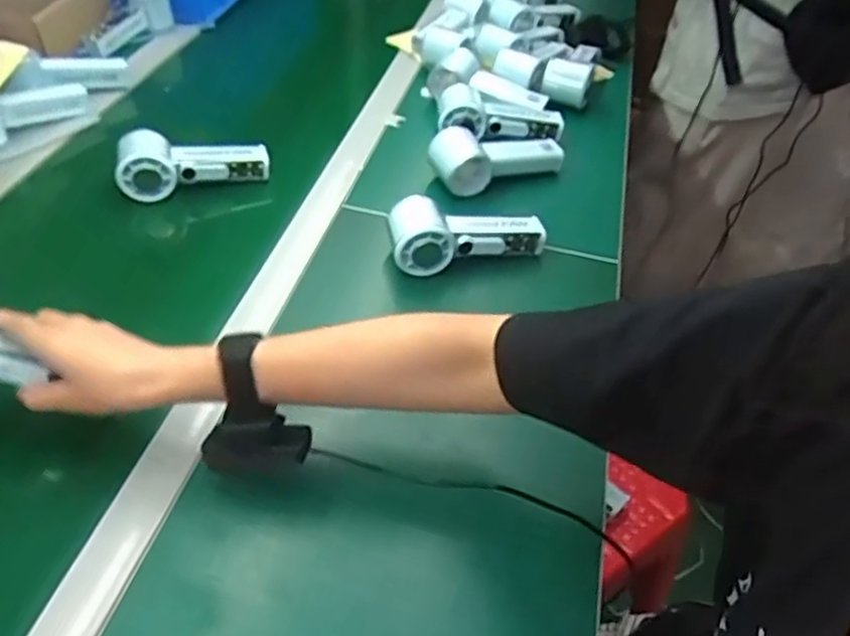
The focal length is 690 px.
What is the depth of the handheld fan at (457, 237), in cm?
66.2
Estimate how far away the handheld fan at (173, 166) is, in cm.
74.2
